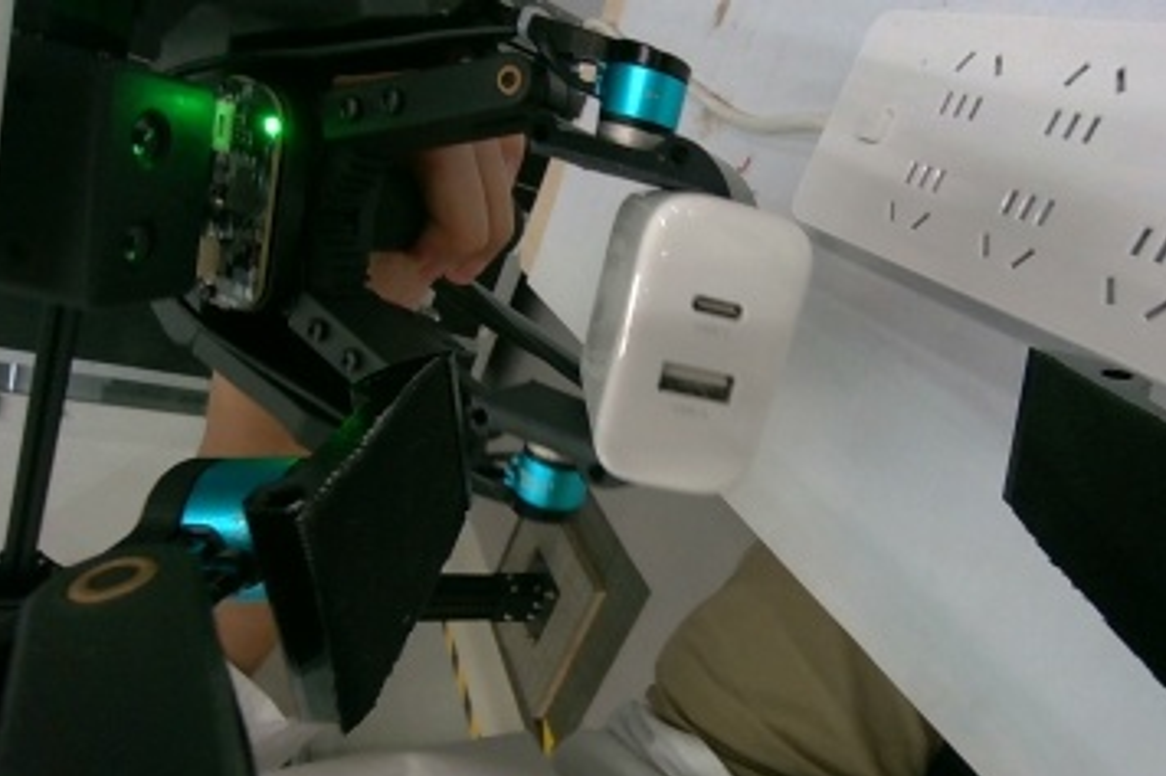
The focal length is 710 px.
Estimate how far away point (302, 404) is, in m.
0.152
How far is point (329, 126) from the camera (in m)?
0.144
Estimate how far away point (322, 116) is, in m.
0.144
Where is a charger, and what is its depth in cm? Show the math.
Pixel: (695, 335)
Edges: (651, 487), (724, 202)
Apparent size = √((724 − 651)² + (487 − 202)²) = 294 px
Physical size ≈ 4.7 cm
Depth = focal length × physical size / apparent size = 710 × 4.7 / 294 = 11.4 cm
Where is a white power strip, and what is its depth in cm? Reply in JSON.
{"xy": [1085, 148], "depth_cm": 20.0}
